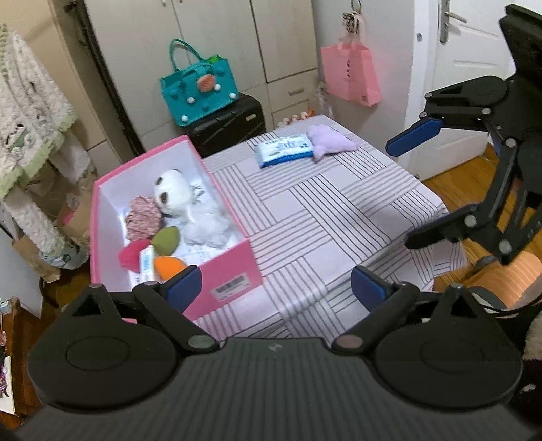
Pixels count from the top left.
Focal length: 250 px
camera depth of the black suitcase @ [234, 124]: 1.029 m
the surface at [159, 246] camera distance: 0.370 m
distance between the surface at [200, 234] and the black suitcase @ [234, 124]: 0.776 m
the surface at [200, 234] depth from viewpoint: 0.367 m
camera proximity the surface at [395, 105] vs the surface at [300, 64]: the surface at [395, 105]
more remote of the surface at [115, 193] and the surface at [108, 129]: the surface at [108, 129]
